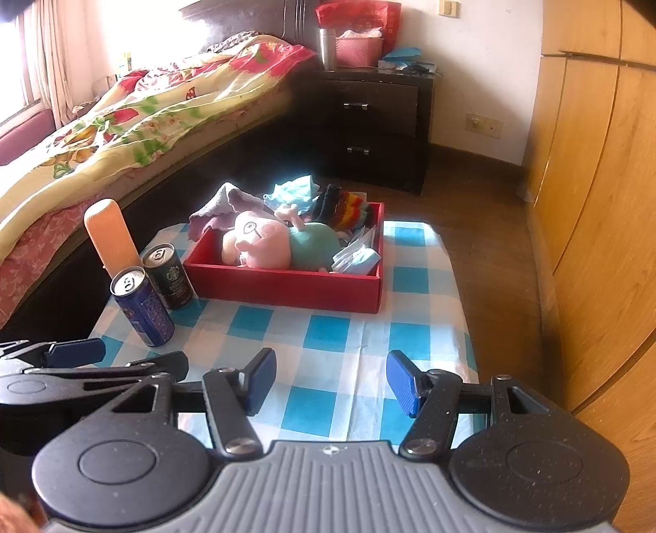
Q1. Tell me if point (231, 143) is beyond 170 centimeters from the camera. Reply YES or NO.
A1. NO

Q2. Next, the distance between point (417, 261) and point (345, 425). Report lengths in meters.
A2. 0.293

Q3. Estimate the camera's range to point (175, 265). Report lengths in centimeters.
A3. 40.1

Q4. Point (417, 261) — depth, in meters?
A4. 0.494

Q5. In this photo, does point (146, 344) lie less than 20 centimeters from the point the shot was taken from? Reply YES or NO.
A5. NO

